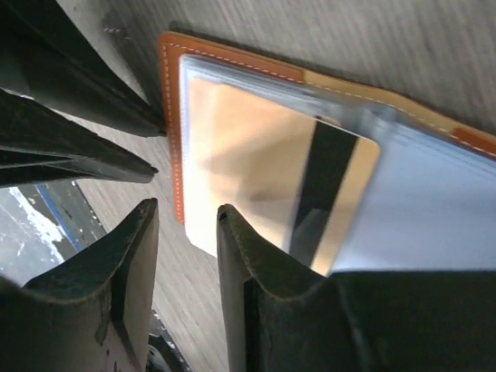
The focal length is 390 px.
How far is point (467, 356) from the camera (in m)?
0.030
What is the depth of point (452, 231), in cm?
10.8
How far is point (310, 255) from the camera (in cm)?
14.1
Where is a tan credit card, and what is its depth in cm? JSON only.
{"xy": [274, 162], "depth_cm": 13.2}
